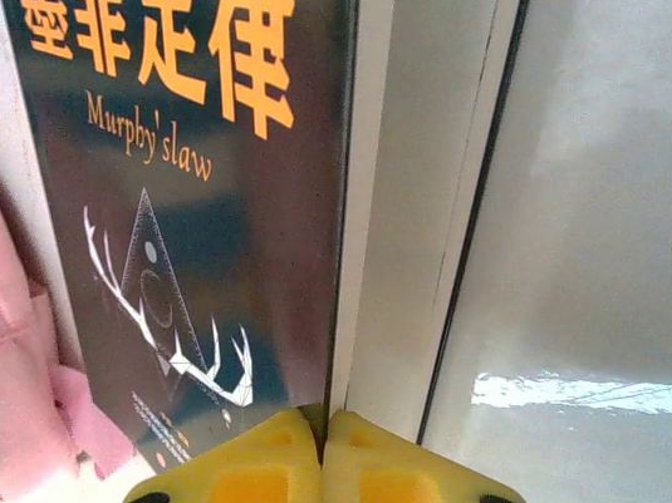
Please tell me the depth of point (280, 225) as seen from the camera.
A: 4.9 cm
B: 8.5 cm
B
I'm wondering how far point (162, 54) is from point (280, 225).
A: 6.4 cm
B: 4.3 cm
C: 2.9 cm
B
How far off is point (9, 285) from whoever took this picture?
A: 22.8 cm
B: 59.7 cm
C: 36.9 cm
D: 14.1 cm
A
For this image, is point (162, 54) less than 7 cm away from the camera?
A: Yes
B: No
B
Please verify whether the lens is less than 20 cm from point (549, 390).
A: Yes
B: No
A
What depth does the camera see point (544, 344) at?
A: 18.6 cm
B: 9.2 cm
B
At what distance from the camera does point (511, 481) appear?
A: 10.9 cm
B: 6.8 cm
A
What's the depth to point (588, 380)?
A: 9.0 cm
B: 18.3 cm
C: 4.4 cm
A
